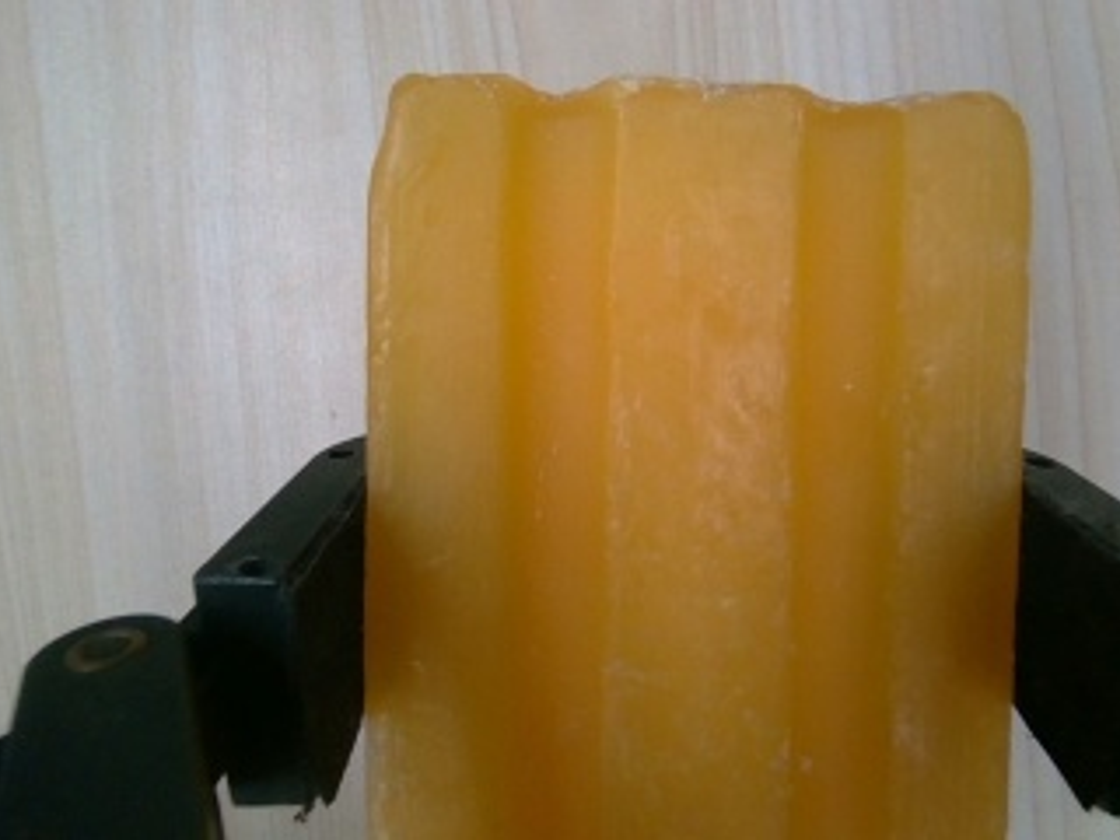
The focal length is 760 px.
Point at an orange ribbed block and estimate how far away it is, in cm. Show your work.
Location: (698, 456)
Edge pixels: (370, 457), (1020, 465)
Span in the image = √((1020 - 370)² + (465 - 457)²) = 650 px
Physical span ≈ 6.6 cm
Depth = focal length × physical span / span in the image = 760 × 6.6 / 650 = 7.7 cm
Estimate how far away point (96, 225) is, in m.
0.185
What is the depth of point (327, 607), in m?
0.071
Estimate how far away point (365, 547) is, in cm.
7.9
